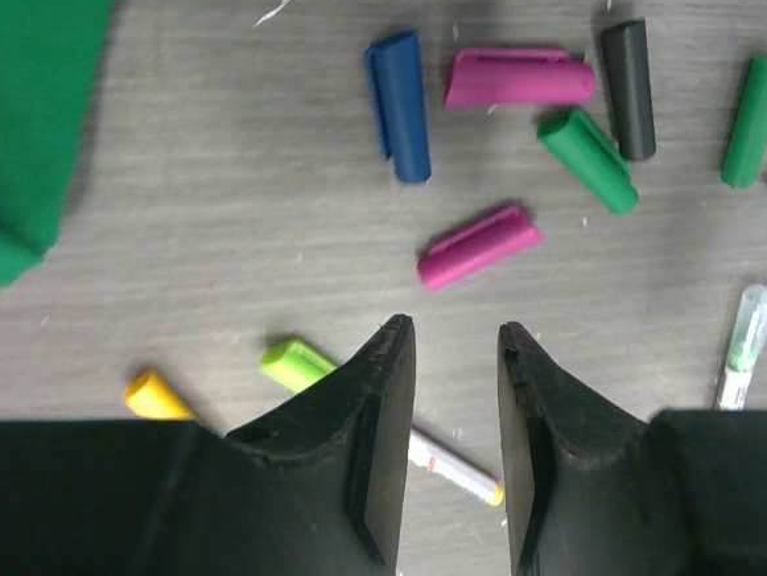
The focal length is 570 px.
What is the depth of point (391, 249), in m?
0.19
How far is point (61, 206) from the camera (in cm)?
14.7
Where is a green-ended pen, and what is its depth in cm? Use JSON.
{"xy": [761, 295], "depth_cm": 22.7}
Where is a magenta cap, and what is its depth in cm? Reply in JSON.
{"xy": [499, 74], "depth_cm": 15.1}
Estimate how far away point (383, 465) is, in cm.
9.0
